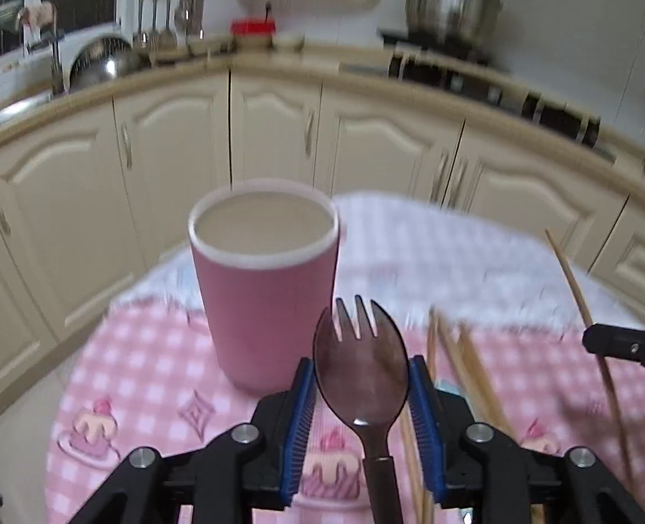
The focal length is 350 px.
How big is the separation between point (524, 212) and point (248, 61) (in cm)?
93.2

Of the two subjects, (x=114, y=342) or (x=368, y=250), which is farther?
(x=368, y=250)

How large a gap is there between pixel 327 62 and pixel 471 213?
26.96 inches

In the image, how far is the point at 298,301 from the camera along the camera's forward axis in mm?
171

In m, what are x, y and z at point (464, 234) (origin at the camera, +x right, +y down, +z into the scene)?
(0.162, -0.033, 0.376)

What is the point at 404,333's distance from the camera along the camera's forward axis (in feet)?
0.853

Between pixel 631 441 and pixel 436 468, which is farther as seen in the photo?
pixel 631 441

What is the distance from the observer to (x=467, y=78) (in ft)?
2.399

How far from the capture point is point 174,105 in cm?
94.3

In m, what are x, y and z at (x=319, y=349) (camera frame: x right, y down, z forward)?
(-0.001, 0.030, 0.119)

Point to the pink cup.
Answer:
(266, 298)

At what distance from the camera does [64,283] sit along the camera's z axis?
2.825 ft

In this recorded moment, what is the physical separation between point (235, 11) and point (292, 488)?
196.3 cm

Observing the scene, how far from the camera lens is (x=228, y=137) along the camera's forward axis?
1.191m

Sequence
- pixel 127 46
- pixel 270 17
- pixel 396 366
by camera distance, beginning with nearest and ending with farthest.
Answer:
1. pixel 396 366
2. pixel 127 46
3. pixel 270 17

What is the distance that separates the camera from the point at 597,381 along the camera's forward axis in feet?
0.723

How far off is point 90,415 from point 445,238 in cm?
37.2

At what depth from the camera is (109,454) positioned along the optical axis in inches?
6.43

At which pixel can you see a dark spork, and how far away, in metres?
[361,371], 0.113 metres
